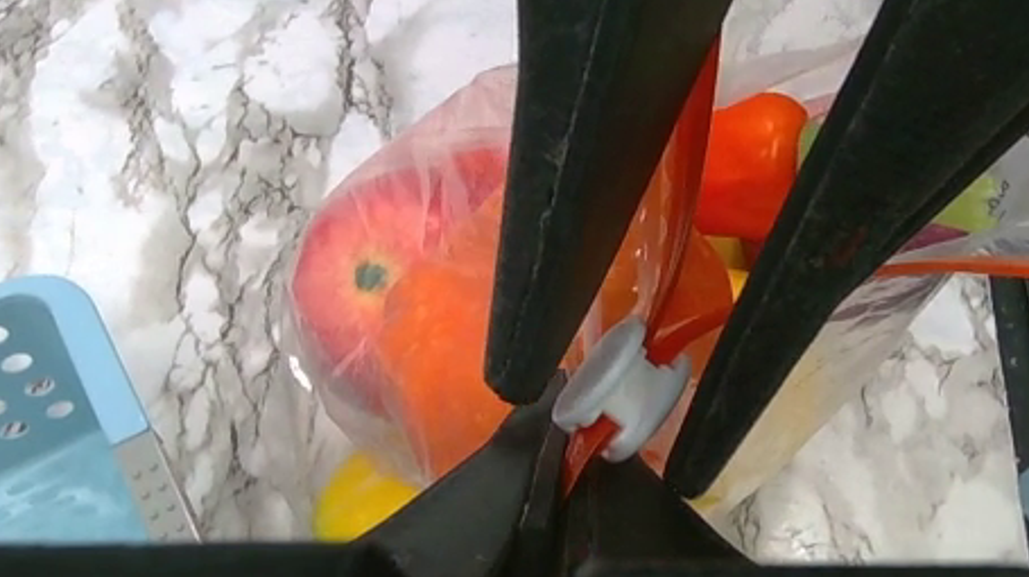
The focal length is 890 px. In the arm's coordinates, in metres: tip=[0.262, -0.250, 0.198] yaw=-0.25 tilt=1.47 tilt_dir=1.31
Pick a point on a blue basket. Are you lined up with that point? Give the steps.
Blue basket: at (16, 435)
Going straight down, the gripper lands at: (569, 409)
Error right in the picture: about -0.182 m
Error up in the picture: about 0.059 m (as if seen from straight overhead; perspective puts the point's pixel below the landing spot)
Picture right, in the arm's axes = (cos(yaw), sin(yaw)) = (cos(-0.25), sin(-0.25)) = (0.969, -0.247)
Picture up, in the arm's axes = (-sin(yaw), cos(yaw)) = (0.247, 0.969)
Move = error right * picture right + error up * picture up = -0.182 * (0.969, -0.247) + 0.059 * (0.247, 0.969) = (-0.162, 0.102) m
Target = tip + move = (0.262, -0.250) + (-0.162, 0.102) = (0.100, -0.148) m
Distance to move = sqrt((-0.162)^2 + 0.102^2) = 0.191 m
Lined up (within 0.02 m)? 0.191 >= 0.02, so no
